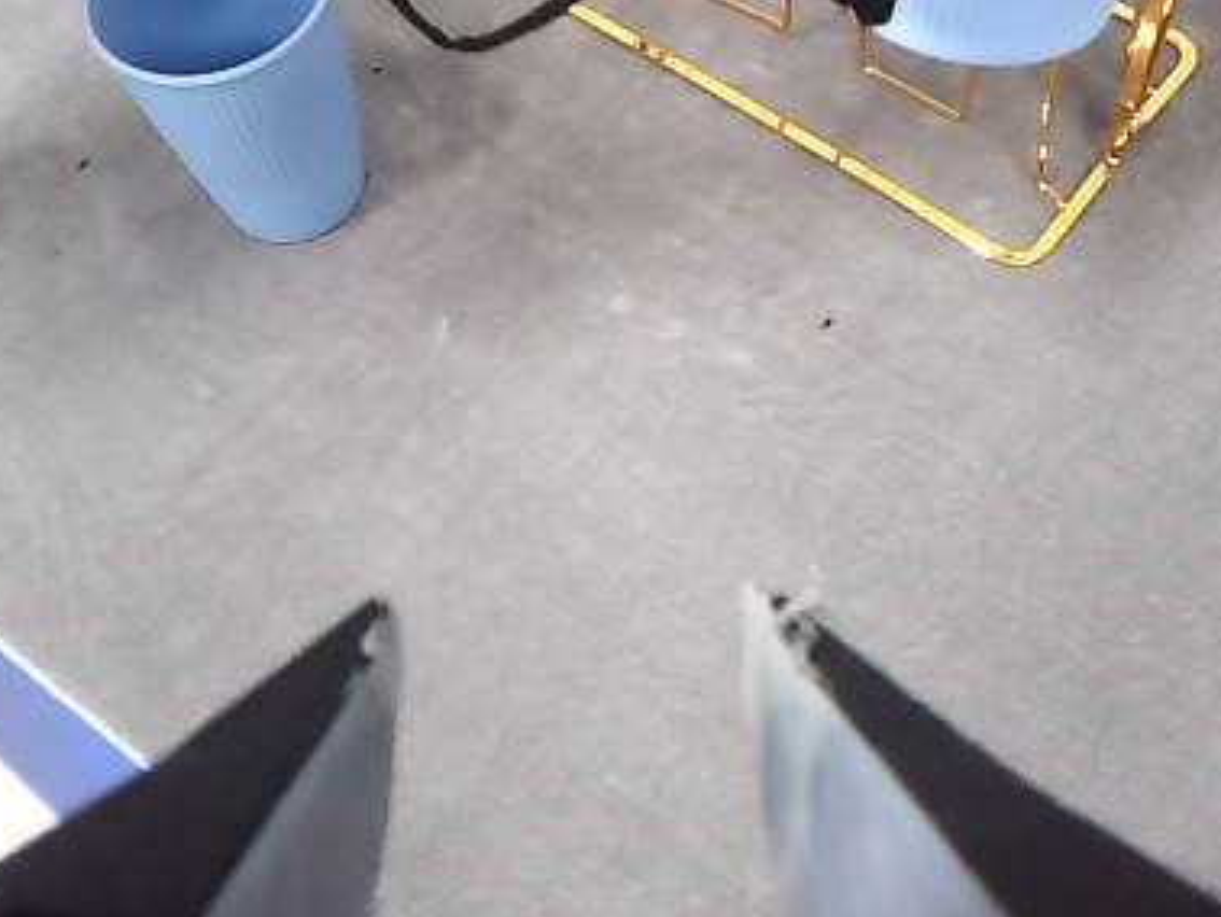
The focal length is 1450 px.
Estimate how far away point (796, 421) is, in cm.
49.5
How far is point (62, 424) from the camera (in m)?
0.520
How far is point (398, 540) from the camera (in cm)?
48.7
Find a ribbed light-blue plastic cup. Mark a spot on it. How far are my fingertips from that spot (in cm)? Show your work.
Where the fingertips would meet: pixel (596, 634), depth ≈ 13.4 cm
Ribbed light-blue plastic cup: pixel (230, 108), depth ≈ 46.7 cm
Ahead = object depth - fingertip depth = 46.7 - 13.4 = 33.3 cm
Right of the fingertips ≈ -11.7 cm
Down from the fingertips ≈ -10.5 cm
Distance = sqrt(ahead^2 + right^2 + down^2) = sqrt(33.3^2 + (-11.7)^2 + (-10.5)^2) = 36.8 cm
